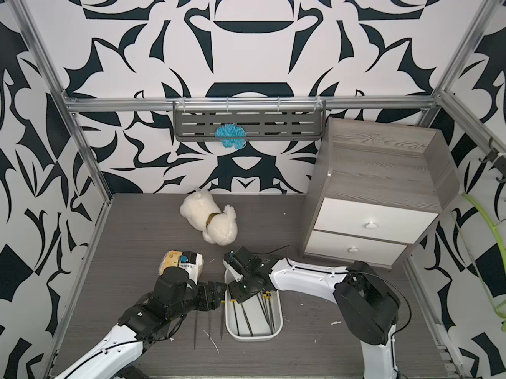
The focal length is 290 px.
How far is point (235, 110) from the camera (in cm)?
94.8
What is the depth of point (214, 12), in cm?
76.3
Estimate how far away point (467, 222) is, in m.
0.837
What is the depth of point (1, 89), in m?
0.703
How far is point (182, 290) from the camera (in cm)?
61.3
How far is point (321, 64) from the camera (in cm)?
87.4
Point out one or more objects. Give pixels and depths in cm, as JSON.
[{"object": "white plush toy dog", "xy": [219, 227], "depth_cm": 101.7}, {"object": "grey wooden drawer cabinet", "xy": [374, 187], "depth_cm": 81.1}, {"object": "teal crumpled cloth", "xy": [233, 130], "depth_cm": 92.0}]
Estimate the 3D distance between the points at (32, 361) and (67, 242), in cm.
36.8
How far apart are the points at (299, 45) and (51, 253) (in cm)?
97.0
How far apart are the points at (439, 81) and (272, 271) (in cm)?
81.8
